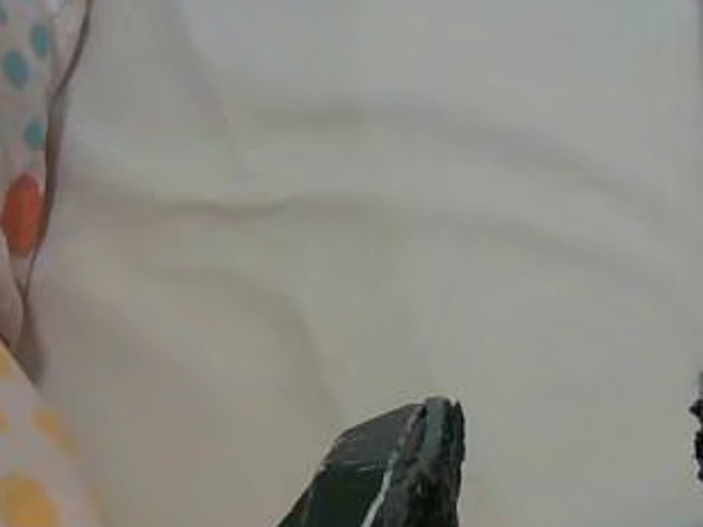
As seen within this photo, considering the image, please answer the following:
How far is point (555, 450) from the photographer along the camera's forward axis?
9.25 inches

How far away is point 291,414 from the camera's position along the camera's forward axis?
0.275 metres

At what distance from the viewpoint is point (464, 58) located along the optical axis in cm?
33.1

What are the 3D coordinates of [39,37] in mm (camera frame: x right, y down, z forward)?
(-120, -87, 386)

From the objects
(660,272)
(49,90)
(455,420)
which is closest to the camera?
(455,420)

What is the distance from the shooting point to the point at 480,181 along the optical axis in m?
0.294

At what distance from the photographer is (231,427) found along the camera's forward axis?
28.1 cm

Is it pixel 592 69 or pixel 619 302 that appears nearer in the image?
pixel 619 302

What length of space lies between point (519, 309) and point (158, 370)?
12.0 centimetres

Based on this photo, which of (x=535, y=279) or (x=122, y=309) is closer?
(x=535, y=279)

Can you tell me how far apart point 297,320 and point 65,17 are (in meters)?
0.201

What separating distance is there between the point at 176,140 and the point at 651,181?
7.43 inches

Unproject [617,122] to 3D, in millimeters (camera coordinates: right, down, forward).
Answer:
(82, -44, 284)

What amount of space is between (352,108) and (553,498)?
169 millimetres

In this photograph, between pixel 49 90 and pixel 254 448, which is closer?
pixel 254 448

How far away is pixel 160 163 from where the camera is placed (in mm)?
368

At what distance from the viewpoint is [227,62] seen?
1.273ft

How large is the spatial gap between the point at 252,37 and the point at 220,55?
1.5cm

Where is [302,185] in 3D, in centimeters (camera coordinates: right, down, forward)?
(-1.7, -2.6, 32.8)

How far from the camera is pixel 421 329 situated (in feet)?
0.894

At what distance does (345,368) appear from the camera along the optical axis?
0.276m

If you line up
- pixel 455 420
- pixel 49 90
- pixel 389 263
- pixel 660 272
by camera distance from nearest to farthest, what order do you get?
pixel 455 420 < pixel 660 272 < pixel 389 263 < pixel 49 90

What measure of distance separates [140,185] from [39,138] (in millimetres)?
43
